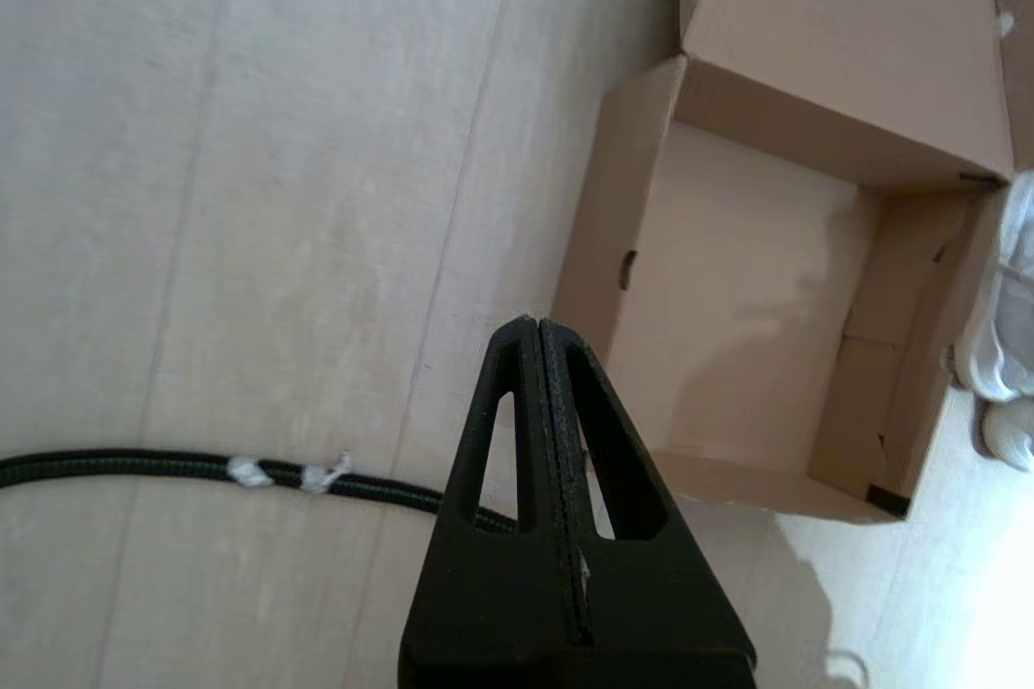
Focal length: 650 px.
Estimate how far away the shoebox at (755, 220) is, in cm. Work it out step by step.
Real size ≈ 34.6 cm
Edge pixels: (585, 179), (982, 276)
Apparent size = √((982 − 585)² + (276 − 179)²) = 409 px
Depth = focal length × real size / apparent size = 650 × 34.6 / 409 = 55.0 cm
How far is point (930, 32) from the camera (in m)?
0.54
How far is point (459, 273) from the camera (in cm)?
54.8
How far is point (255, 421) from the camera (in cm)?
52.3
